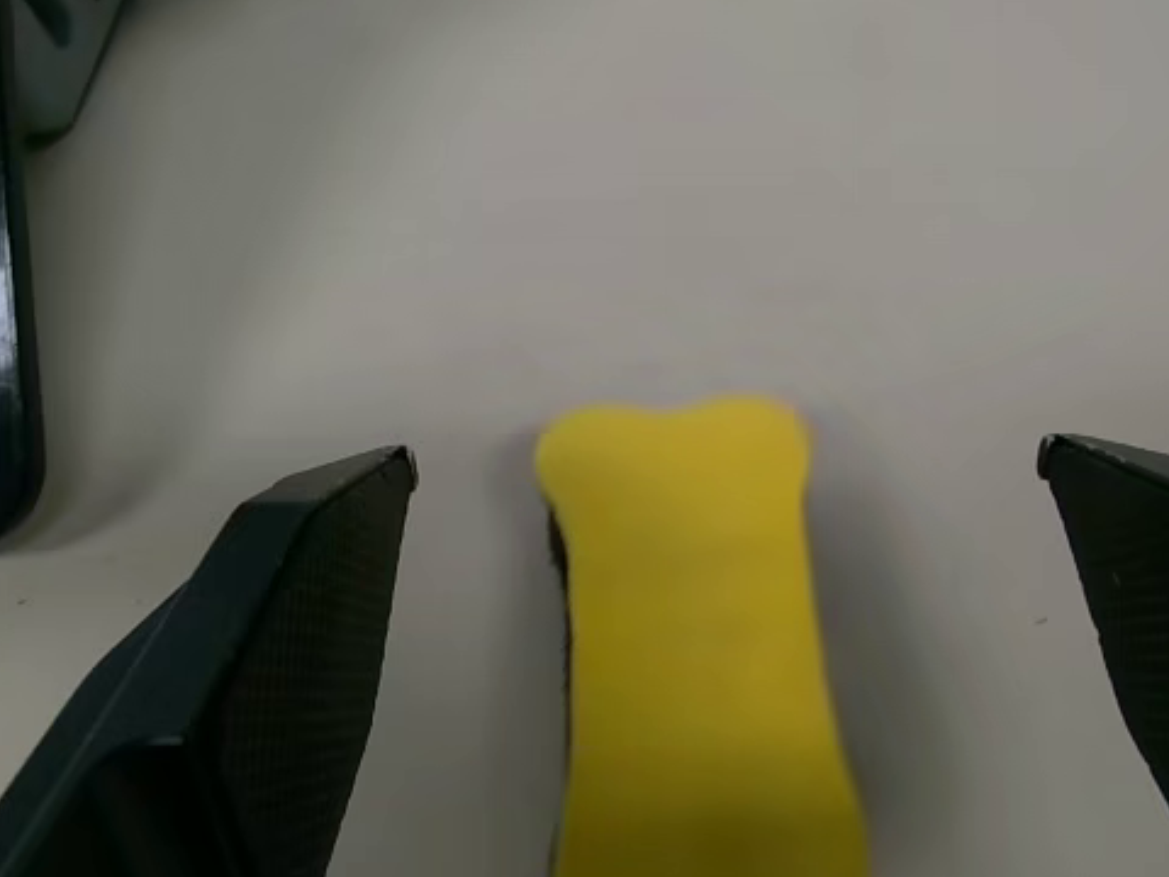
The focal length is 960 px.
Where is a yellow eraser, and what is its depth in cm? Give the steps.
Location: (712, 831)
Edges: (571, 689), (821, 671)
Span in pixels = √((821 − 571)² + (689 − 671)²) = 251 px
Real span ≈ 3.1 cm
Distance = focal length × real span / span in pixels = 960 × 3.1 / 251 = 11.9 cm
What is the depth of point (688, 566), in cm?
12.5
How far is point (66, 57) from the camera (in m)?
0.181
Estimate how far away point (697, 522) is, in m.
0.128
